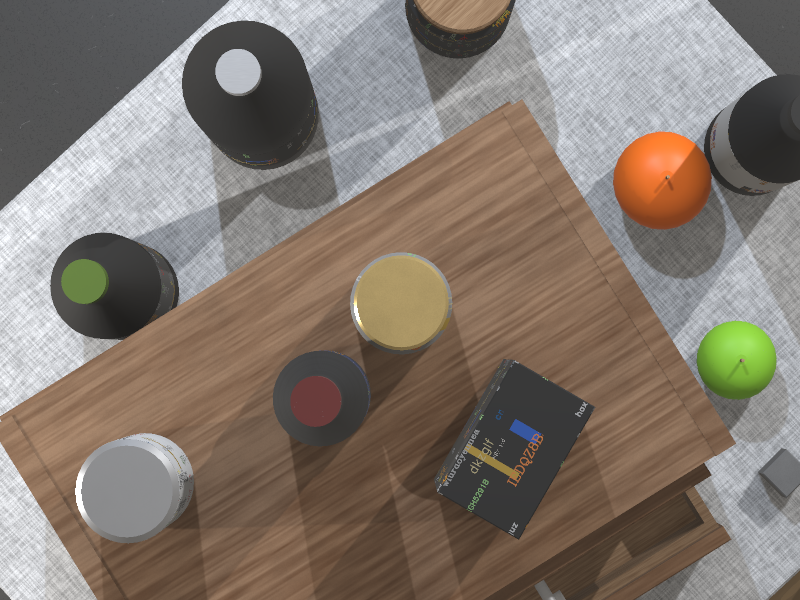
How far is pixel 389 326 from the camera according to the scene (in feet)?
5.452

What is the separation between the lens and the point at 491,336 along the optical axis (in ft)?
5.762

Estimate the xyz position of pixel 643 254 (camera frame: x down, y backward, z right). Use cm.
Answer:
(-3.6, -202.7, 19.1)

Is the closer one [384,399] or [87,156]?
[384,399]

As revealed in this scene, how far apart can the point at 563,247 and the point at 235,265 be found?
1.186ft

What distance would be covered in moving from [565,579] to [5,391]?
0.462 meters

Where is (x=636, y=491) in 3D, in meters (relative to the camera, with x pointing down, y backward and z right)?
(0.130, -1.754, 0.161)

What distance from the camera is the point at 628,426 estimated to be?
1755 millimetres

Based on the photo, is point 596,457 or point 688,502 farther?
point 688,502

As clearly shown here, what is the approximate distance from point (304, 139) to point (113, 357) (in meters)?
0.284

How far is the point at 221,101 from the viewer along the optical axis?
175.4 centimetres

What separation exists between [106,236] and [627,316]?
0.376 metres

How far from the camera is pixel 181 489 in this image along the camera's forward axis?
5.413ft

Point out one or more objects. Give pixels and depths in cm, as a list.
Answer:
- block (782, 472): 199.7 cm
- box (512, 447): 158.5 cm

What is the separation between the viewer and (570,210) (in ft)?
5.766

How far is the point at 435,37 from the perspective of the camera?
1926mm

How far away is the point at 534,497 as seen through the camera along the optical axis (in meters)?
1.584

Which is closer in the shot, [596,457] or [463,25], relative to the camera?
[596,457]
